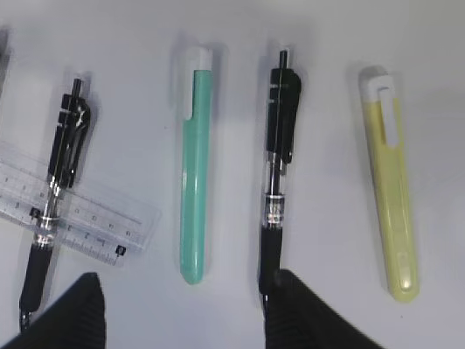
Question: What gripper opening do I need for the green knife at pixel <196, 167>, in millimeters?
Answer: 15

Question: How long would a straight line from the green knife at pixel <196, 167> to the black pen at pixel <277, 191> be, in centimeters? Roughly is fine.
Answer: 5

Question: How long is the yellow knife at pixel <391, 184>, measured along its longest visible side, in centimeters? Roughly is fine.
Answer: 13

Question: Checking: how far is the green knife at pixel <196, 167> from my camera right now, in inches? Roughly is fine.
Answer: 9

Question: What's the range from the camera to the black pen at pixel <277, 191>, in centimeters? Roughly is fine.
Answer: 23

